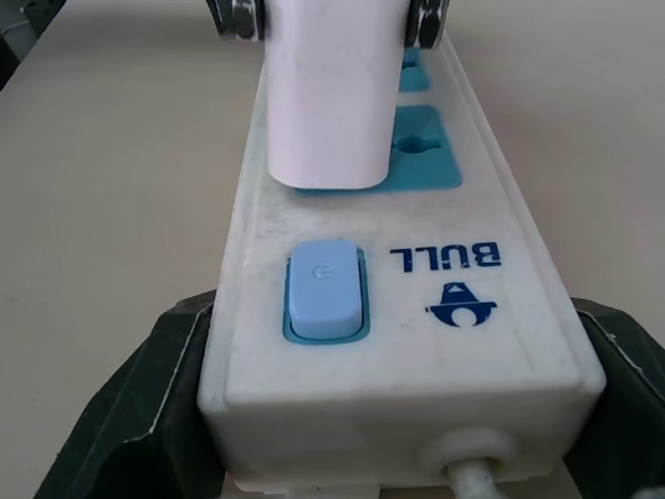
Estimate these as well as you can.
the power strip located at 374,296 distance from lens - 7.5 cm.
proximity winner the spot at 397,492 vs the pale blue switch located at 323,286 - The pale blue switch located at 323,286.
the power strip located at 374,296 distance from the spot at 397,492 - 4.4 cm.
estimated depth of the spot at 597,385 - 6.4 cm.
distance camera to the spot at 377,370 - 6.6 cm.
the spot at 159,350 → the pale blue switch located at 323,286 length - 2.5 cm.
